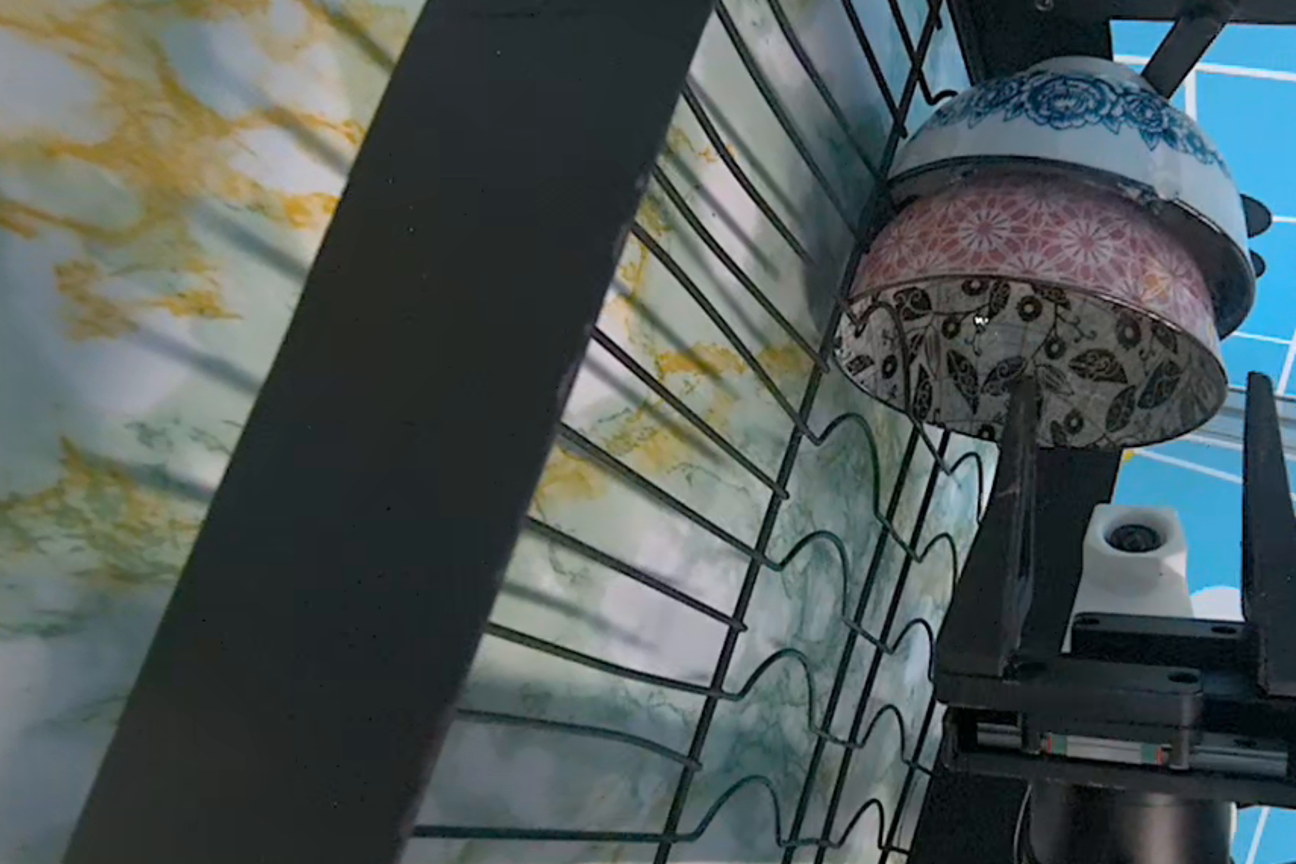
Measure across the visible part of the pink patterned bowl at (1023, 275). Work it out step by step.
True span: about 9.8 cm
Edges: (853, 286), (1216, 329)
Span in pixels = sqrt((1216 - 853)^2 + (329 - 286)^2) = 366 px
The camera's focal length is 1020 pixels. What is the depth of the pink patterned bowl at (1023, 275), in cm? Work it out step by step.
Depth = focal length * true span / span in pixels = 1020 * 9.8 / 366 = 27.3 cm
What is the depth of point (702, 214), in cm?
26.1
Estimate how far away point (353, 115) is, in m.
0.164
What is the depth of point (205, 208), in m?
0.146
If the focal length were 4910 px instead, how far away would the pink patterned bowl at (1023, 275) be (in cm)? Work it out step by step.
Depth = focal length * true span / span in pixels = 4910 * 9.8 / 366 = 131.5 cm
